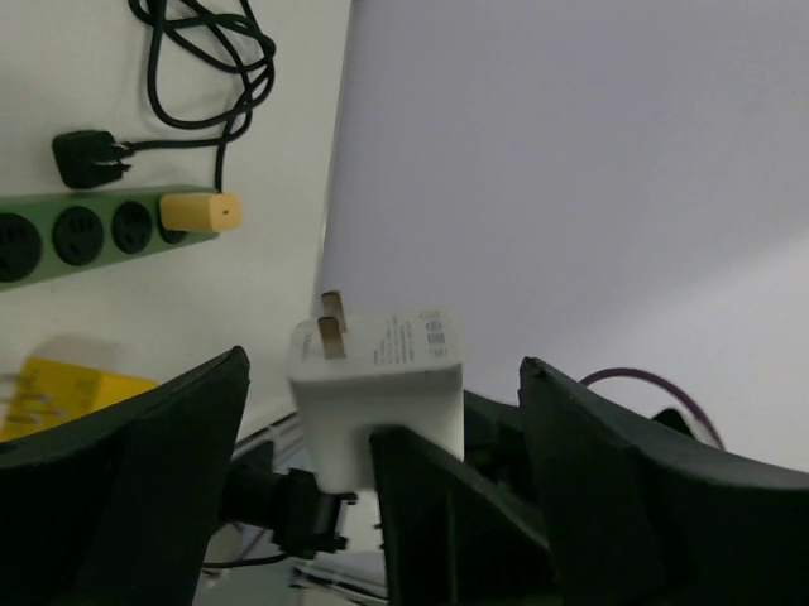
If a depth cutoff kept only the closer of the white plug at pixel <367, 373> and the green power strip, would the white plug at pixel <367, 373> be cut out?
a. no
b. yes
a

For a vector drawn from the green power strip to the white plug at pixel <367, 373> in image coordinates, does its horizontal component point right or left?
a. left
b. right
b

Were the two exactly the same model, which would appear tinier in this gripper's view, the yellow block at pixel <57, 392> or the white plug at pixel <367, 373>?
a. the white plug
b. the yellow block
b

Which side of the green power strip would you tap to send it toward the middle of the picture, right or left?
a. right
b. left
b

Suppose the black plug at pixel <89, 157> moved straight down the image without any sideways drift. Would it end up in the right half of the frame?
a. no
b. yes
a

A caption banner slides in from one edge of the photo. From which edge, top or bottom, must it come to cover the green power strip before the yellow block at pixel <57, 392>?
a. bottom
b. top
b

